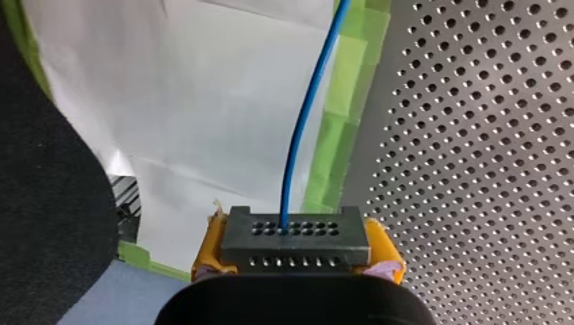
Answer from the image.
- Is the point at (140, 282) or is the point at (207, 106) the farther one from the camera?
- The point at (140, 282).
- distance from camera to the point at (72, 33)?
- 0.489 metres.
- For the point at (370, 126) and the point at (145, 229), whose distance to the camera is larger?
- The point at (145, 229).
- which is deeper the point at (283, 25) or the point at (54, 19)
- The point at (54, 19).
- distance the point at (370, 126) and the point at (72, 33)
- 0.369 metres.
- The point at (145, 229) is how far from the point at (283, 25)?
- 0.428 metres.
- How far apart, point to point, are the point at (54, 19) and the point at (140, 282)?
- 0.461 metres.
